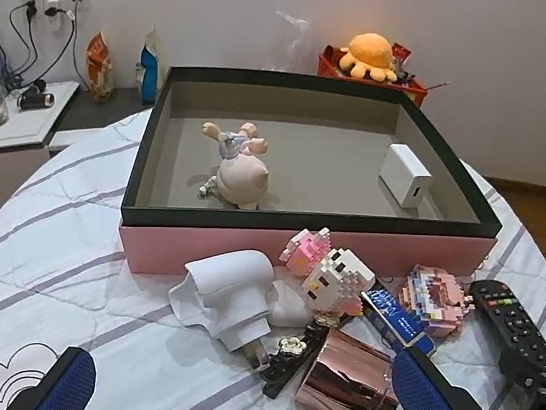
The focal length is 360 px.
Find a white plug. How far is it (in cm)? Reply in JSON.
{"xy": [229, 297], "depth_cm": 19.4}
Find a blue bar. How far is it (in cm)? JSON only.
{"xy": [395, 323], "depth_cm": 21.9}
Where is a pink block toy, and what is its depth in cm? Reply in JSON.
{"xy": [436, 294], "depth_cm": 23.1}
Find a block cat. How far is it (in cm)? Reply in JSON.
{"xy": [325, 274], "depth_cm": 19.5}
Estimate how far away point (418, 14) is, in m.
0.961
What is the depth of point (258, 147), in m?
0.280
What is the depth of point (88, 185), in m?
0.301
